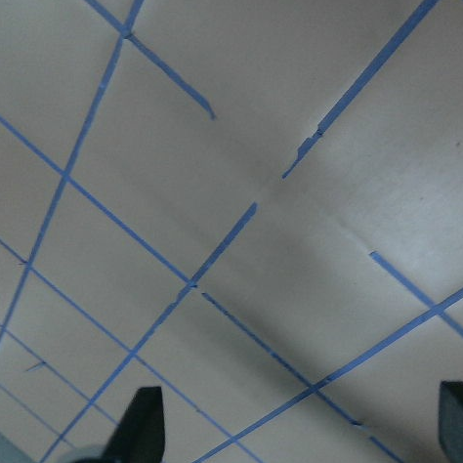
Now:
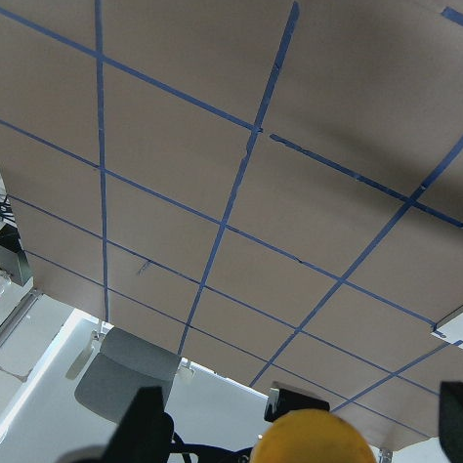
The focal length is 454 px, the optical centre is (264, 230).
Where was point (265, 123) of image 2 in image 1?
[201, 282]
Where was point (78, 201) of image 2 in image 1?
out of view
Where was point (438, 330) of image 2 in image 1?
out of view
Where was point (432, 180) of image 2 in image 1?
[336, 376]
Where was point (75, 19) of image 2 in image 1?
[55, 141]
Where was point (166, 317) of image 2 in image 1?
[39, 422]
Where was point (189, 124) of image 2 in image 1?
[130, 259]
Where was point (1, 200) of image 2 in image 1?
out of view
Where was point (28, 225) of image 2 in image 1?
out of view
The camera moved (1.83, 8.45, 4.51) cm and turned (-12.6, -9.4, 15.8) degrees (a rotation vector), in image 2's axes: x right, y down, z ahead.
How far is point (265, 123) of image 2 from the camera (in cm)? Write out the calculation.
In image 1: (201, 282)
Lens distortion: small
Without the rotation = (201, 282) rotated by (12.6, 9.4, -15.8) degrees = (278, 188)
Shift in y = 188 - 123 = 65 px
Pixels from centre = 188 - 230 = -42 px
Depth = (focal length * move down - pixels from centre * move ahead) / shift = (454 * 8.45 - (-42) * 4.51) / 65 = (3836.3 - (-189.42)) / 65 = 4025.72 / 65 = 61.9 cm
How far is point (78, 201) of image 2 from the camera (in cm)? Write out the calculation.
In image 1: out of view, so can't triangulate
Depth by eye: about 93.1 cm
